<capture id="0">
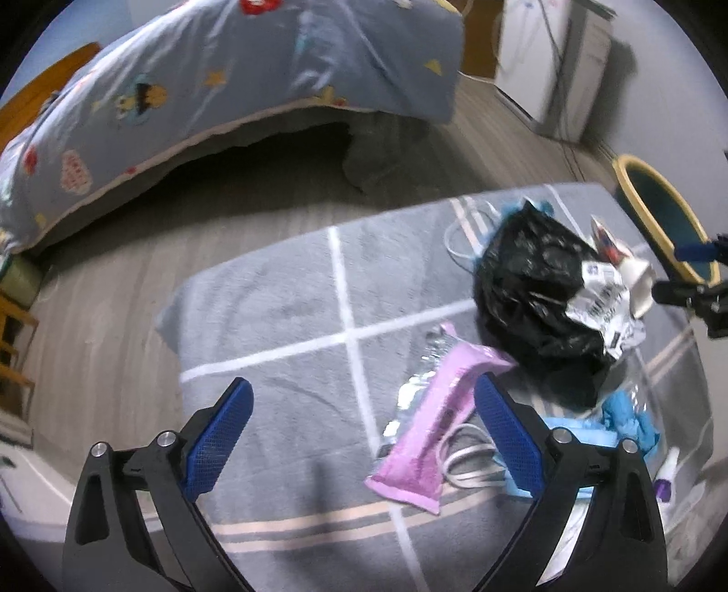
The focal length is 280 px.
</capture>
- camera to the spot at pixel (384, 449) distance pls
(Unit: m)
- Approx. 0.154 metres
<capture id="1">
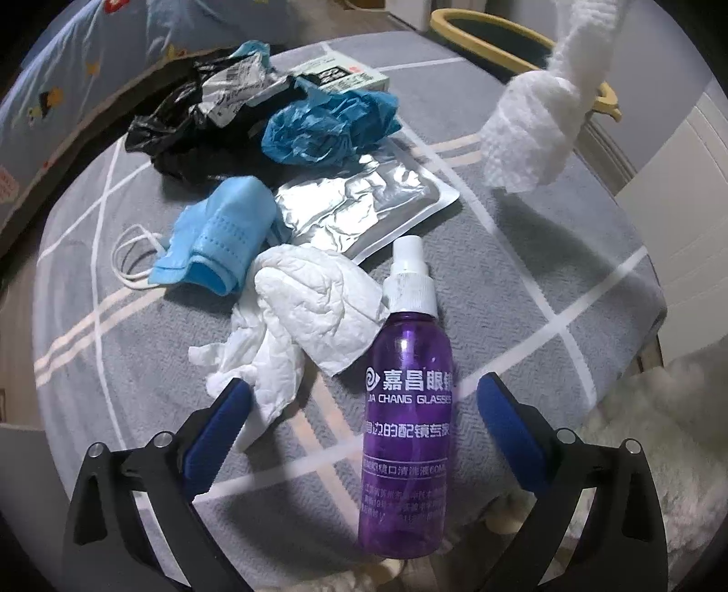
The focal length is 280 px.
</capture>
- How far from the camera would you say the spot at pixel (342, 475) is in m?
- Approx. 0.103 metres
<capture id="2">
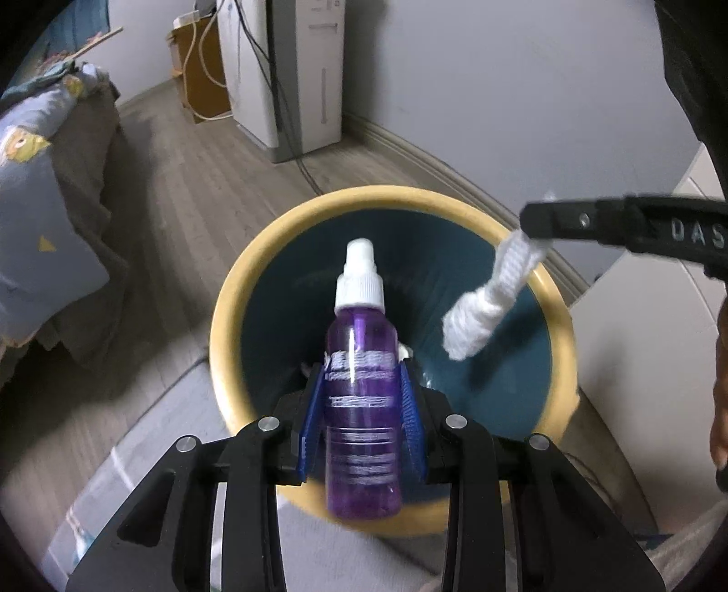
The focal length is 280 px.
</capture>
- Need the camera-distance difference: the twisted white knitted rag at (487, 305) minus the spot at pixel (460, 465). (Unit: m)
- Approx. 0.093 metres
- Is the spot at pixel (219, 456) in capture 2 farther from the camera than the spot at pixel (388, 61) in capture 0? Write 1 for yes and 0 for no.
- 0
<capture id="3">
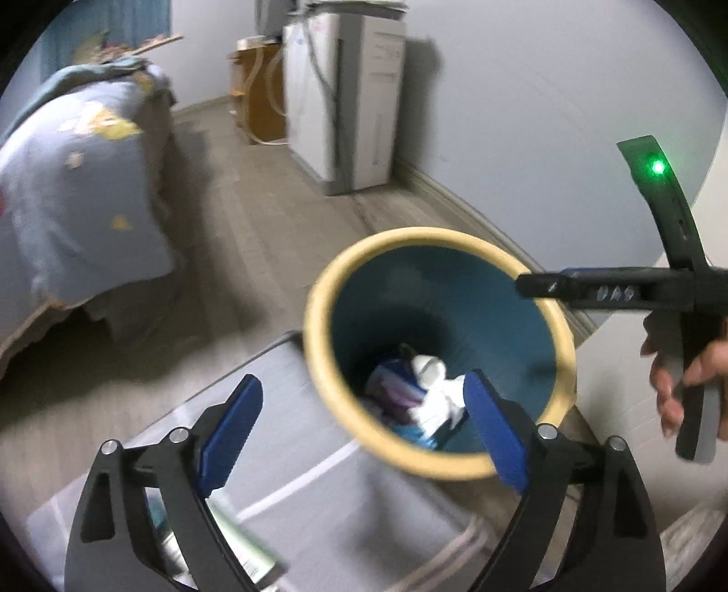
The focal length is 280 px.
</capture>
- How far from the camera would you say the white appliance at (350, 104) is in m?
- Approx. 0.625 metres
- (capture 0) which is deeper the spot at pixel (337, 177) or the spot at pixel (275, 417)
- The spot at pixel (337, 177)
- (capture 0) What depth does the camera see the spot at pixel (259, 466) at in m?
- Approx. 0.151 metres
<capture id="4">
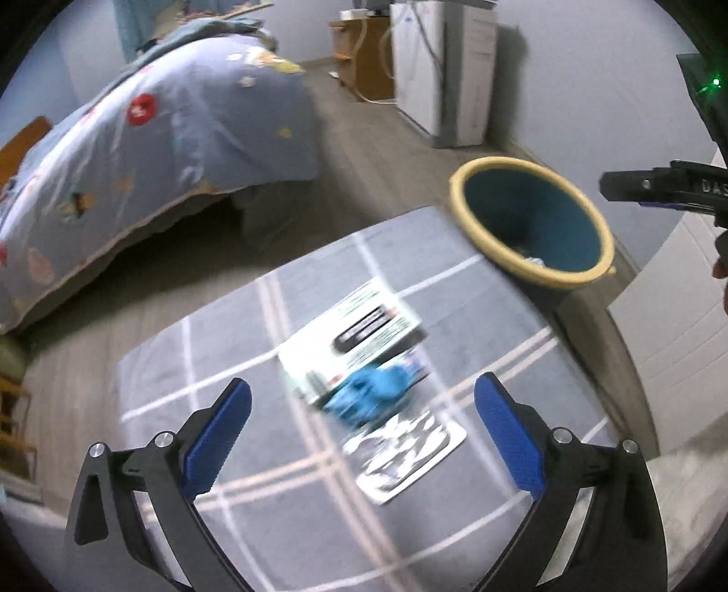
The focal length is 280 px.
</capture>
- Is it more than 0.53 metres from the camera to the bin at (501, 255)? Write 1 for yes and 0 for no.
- 0
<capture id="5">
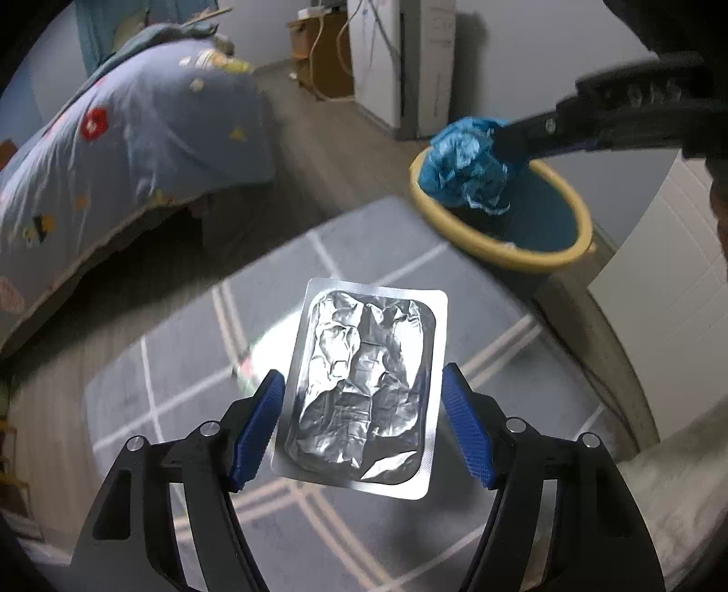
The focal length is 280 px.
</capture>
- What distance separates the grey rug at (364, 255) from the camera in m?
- Approx. 0.303 metres
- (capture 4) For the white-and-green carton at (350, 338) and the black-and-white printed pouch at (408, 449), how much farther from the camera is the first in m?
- Approx. 0.050 metres
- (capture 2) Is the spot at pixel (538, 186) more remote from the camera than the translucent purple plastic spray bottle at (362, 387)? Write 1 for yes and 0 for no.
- 1
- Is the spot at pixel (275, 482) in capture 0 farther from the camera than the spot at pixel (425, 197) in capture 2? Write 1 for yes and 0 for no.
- 0
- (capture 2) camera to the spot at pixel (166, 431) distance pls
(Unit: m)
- Approx. 0.149 metres
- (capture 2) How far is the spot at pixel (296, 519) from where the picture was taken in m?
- Approx. 0.131 metres
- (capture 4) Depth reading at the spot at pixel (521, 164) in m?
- Approx. 0.384 metres
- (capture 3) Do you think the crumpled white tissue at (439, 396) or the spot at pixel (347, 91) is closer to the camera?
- The crumpled white tissue at (439, 396)
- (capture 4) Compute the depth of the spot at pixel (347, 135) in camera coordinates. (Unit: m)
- Approx. 1.002 metres
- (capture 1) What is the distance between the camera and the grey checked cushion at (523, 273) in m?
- Approx. 0.130 metres
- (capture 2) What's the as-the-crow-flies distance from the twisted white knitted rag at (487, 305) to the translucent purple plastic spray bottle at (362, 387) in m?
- Approx. 0.096 metres
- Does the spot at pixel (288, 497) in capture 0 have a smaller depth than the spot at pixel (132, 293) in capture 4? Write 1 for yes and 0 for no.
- 1
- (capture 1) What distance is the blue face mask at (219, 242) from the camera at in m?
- Approx. 0.096 metres
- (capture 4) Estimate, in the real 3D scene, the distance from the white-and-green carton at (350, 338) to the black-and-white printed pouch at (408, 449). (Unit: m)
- Approx. 0.117 metres
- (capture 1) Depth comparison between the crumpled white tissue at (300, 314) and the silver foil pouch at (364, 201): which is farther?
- The silver foil pouch
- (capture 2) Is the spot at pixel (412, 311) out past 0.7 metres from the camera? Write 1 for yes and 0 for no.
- 0
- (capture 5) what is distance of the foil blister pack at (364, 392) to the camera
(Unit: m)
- Approx. 0.113 metres
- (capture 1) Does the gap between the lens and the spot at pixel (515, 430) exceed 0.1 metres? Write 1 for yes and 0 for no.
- 0
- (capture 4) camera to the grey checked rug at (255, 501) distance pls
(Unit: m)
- Approx. 0.202 metres
